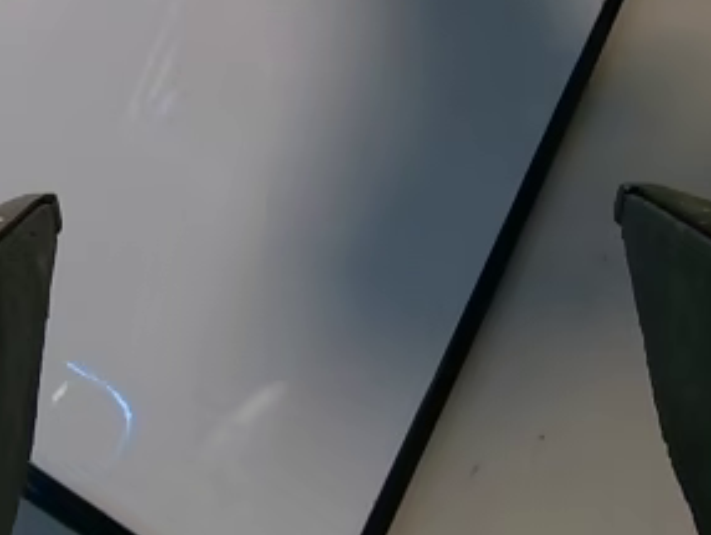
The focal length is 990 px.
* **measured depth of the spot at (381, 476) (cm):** 21
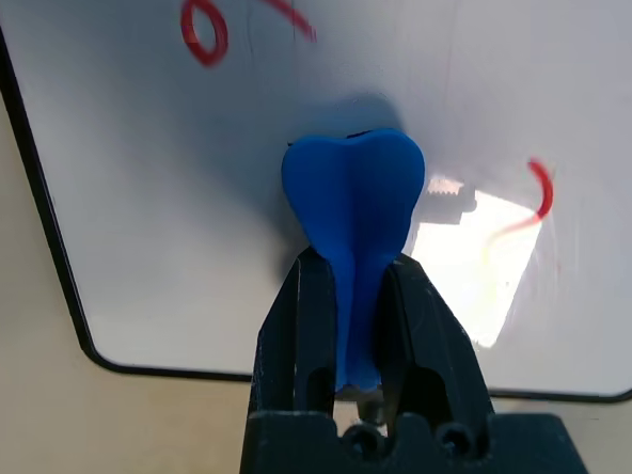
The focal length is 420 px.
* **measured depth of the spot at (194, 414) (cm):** 18
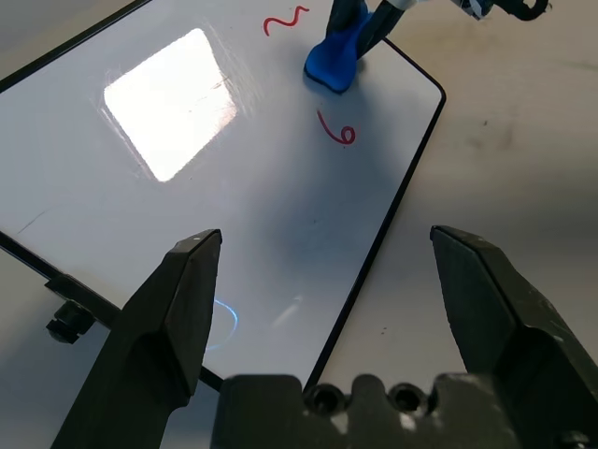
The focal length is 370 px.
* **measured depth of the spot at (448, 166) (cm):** 28
